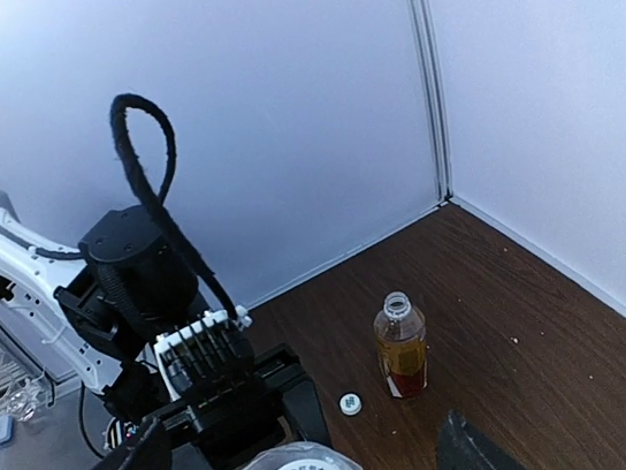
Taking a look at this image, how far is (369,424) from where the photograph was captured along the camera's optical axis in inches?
19.94

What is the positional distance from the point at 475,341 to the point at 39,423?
849mm

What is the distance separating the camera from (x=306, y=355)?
0.632 m

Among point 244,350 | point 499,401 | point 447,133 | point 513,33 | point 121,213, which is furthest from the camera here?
point 447,133

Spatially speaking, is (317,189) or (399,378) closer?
(399,378)

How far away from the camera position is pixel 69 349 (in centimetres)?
42.8

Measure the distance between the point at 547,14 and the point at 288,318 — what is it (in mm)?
674

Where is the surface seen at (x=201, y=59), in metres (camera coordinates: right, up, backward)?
(-0.173, 0.276, -0.555)

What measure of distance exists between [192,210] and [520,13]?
0.641 m

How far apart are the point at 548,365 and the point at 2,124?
903 mm

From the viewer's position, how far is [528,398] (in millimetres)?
462

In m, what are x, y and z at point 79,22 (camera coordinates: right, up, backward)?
(-0.338, 0.312, -0.442)

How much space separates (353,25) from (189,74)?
30.9 cm

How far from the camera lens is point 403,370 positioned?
47.7 cm

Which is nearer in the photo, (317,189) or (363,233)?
(317,189)

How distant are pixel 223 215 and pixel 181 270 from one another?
474 millimetres

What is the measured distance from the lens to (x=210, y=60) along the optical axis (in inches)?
22.12

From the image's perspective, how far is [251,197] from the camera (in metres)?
0.703

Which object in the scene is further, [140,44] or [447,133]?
[447,133]

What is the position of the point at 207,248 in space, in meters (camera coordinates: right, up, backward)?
(-0.194, -0.025, -0.705)

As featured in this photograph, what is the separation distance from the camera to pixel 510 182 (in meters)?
0.695

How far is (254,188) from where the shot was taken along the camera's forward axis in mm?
697

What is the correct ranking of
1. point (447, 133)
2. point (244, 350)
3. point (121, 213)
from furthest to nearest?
point (447, 133) → point (121, 213) → point (244, 350)
